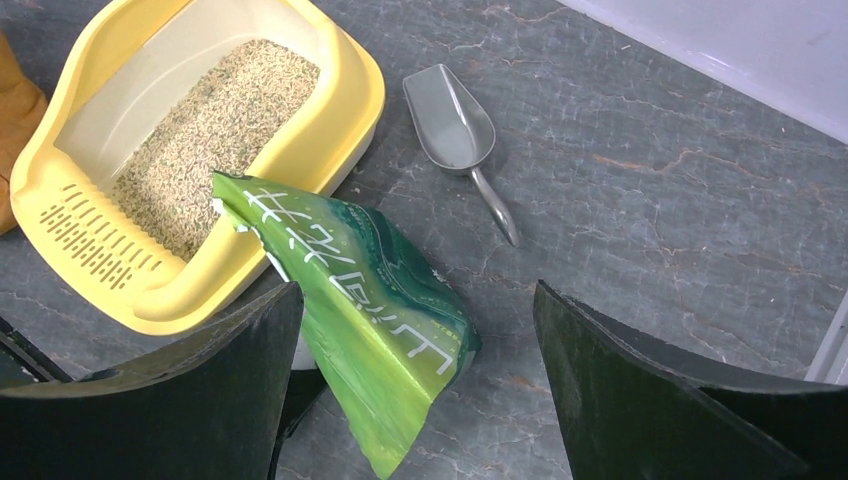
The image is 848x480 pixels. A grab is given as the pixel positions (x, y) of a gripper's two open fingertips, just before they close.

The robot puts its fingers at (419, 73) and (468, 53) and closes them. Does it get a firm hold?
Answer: No

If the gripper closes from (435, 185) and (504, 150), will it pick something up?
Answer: Yes

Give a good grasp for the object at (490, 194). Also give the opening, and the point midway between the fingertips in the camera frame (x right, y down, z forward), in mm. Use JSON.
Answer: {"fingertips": [[430, 176], [501, 143]], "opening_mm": 90, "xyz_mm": [50, -92, 493]}

